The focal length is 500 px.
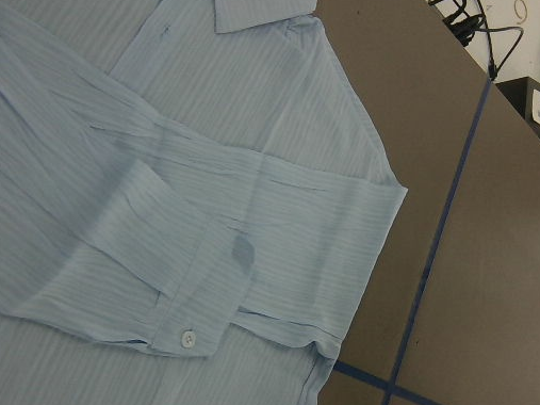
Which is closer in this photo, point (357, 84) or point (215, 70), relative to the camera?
point (215, 70)

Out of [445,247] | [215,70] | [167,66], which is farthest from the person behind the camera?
[445,247]

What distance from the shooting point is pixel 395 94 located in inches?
20.77

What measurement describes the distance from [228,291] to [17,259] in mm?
155

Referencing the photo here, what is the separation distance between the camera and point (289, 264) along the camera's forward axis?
0.436 m

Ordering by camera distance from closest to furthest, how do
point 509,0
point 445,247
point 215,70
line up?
point 215,70 < point 445,247 < point 509,0

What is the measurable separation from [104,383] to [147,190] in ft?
0.455

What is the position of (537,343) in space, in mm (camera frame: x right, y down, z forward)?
(386, 204, 697)

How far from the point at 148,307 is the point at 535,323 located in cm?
58.4

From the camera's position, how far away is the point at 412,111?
21.39 inches

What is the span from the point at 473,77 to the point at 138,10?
0.423 meters

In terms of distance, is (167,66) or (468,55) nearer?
(167,66)

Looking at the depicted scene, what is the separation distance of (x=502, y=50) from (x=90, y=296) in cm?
77.7

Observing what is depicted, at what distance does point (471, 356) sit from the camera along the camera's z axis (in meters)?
0.601

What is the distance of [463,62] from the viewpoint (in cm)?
59.9

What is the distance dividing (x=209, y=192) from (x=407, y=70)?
0.278 metres

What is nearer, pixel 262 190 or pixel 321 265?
pixel 262 190

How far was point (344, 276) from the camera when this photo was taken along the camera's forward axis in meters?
0.464

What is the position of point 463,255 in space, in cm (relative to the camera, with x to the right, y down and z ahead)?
(23.6, 6.4, 59.5)

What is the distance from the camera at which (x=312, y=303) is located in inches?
17.39

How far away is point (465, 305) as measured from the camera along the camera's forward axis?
59.5cm

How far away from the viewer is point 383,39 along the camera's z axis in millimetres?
518

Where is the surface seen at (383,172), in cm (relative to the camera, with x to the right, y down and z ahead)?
(11.8, -3.1, 51.2)
